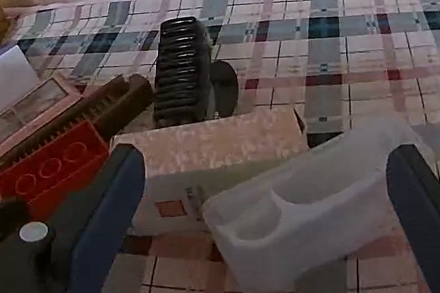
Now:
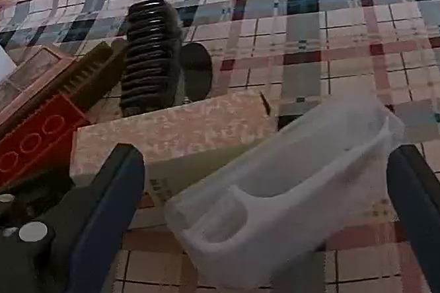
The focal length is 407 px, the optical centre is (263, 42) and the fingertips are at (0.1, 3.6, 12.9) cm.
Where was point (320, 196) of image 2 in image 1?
[350, 206]
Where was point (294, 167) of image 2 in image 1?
[331, 178]
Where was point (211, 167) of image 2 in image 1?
[247, 175]
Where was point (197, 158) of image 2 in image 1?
[234, 168]
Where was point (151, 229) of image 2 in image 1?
[178, 235]
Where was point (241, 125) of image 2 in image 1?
[276, 139]
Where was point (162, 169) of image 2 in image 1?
[198, 178]
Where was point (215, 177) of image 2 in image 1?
[256, 186]
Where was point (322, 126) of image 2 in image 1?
[354, 143]
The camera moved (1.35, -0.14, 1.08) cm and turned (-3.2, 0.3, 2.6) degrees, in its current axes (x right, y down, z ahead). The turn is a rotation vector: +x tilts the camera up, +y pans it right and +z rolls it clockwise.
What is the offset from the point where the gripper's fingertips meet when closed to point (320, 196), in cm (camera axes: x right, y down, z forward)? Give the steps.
Same point in image 1: (350, 206)
Lens distortion: too large to triangulate
Estimated depth ≈ 11.2 cm
Right of the camera ≈ 1.7 cm
Down from the camera ≈ 4.5 cm
Offset = (right, down, depth) - fingertips = (1.7, 4.5, 11.2) - (0.1, 3.6, 12.9) = (1.6, 0.9, -1.7) cm
If I closed now, would that point be between the fingertips? yes
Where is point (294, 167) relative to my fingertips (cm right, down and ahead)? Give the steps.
Same point in image 1: (331, 178)
Lens distortion: too large to triangulate
Estimated depth ≈ 11.7 cm
Right of the camera = (x - centre x) * depth / focal length = (294 - 263) * 11.7 / 407 = 0.9 cm
Down from the camera = (y - centre y) * depth / focal length = (167 - 42) * 11.7 / 407 = 3.6 cm
Offset = (right, down, depth) - fingertips = (0.9, 3.6, 11.7) - (0.1, 3.6, 12.9) = (0.8, 0.0, -1.2) cm
If I closed now, would that point be between the fingertips? yes
